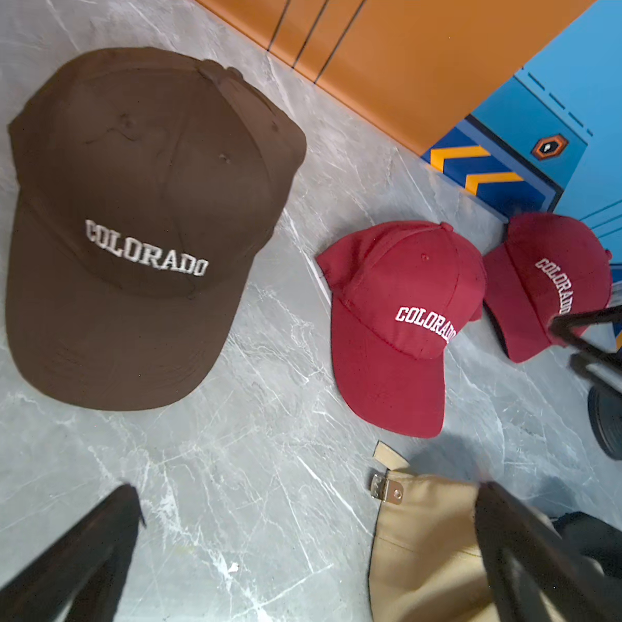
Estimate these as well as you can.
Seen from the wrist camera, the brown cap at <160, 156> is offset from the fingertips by 8.4 centimetres to the left.
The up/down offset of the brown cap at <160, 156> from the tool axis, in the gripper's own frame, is 6.9 centimetres up.
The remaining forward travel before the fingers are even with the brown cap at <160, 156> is 14.8 centimetres.
